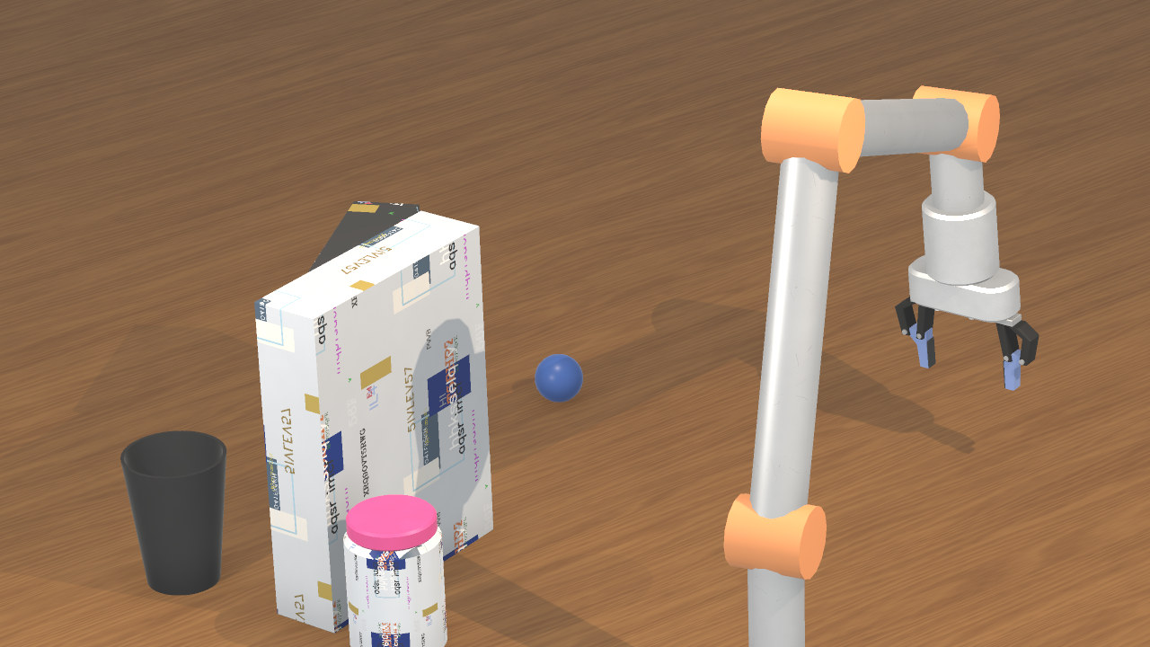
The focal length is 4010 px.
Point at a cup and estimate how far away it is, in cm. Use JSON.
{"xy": [178, 508], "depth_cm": 320.7}
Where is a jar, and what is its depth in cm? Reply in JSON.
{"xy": [394, 573], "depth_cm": 309.1}
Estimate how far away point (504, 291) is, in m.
3.774
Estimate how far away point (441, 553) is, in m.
3.120
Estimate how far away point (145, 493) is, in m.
3.207
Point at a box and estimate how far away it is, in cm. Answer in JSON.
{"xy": [373, 402], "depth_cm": 315.7}
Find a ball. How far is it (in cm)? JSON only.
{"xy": [559, 377], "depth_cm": 352.7}
